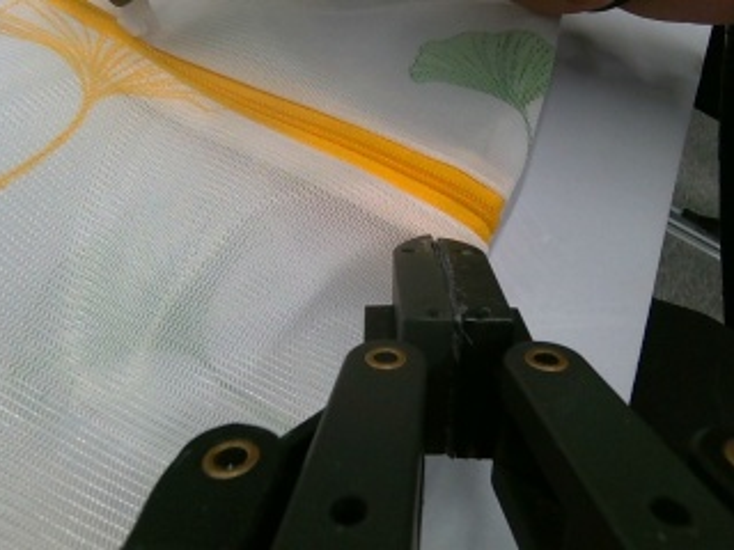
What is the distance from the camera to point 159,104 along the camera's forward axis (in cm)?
12.1

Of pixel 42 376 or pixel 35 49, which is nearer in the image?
pixel 42 376

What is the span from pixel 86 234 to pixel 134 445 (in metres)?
0.044

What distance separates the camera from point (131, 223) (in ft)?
0.347

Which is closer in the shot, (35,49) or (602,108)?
(35,49)

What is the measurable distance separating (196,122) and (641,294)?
0.389 feet

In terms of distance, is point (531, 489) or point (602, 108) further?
point (602, 108)

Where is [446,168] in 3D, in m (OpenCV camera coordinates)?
(0.020, -0.027, 0.128)

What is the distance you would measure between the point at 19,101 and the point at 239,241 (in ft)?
0.195

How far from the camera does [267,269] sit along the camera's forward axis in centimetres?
10.7

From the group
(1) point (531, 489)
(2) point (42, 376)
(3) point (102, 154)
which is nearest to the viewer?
(1) point (531, 489)

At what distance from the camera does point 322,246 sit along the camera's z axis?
112mm

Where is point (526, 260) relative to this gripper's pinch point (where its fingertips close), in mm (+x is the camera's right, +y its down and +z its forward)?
(26, -11, 9)

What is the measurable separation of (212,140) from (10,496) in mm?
80

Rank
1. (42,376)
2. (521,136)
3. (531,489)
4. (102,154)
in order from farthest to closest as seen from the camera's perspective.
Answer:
(521,136), (102,154), (42,376), (531,489)

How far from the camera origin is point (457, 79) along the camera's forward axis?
0.144 m

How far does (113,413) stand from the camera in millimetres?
89

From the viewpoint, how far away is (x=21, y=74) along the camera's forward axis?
0.117 metres

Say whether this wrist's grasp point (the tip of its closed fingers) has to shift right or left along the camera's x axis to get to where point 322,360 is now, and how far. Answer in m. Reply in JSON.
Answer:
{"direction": "left", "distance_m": 0.023}

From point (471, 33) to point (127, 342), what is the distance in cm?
13.2

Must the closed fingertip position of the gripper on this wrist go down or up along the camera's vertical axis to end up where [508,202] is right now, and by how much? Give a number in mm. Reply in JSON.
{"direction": "up", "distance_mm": 26}

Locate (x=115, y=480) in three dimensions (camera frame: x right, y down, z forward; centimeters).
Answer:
(-4.2, 3.5, 8.5)

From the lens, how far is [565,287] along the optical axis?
121 millimetres

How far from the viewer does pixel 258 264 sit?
0.107 m

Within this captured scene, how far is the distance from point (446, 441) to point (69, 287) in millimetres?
76

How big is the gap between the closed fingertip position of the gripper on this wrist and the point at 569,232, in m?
0.046

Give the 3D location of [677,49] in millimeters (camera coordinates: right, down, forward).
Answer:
(113, -82, 176)
